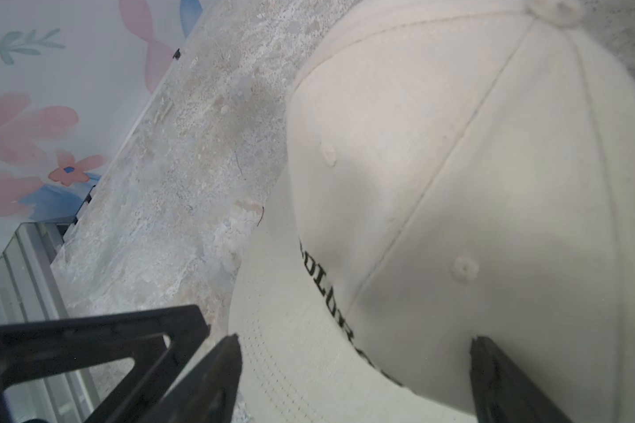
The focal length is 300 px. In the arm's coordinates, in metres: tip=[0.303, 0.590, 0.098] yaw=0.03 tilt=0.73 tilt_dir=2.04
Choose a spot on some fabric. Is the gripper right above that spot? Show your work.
Fabric: at (506, 205)
Spot straight below the gripper: (410, 308)
Gap right in the image: about 0.045 m
Gap up in the image: about 0.042 m
Image right, in the arm's axes = (cos(yaw), sin(yaw)) = (cos(0.03), sin(0.03)) = (1.000, 0.030)
Image up, in the arm's axes = (-sin(yaw), cos(yaw)) = (-0.030, 1.000)
Move = gap right * image right + gap up * image up = 0.045 * (1.000, 0.030) + 0.042 * (-0.030, 1.000) = (0.044, 0.043) m
New position = tip + move = (0.303, 0.590) + (0.044, 0.043) = (0.347, 0.633) m
Length of the move = sqrt(0.044^2 + 0.043^2) = 0.062 m
Lined up (within 0.02 m)? 0.062 >= 0.02, so no
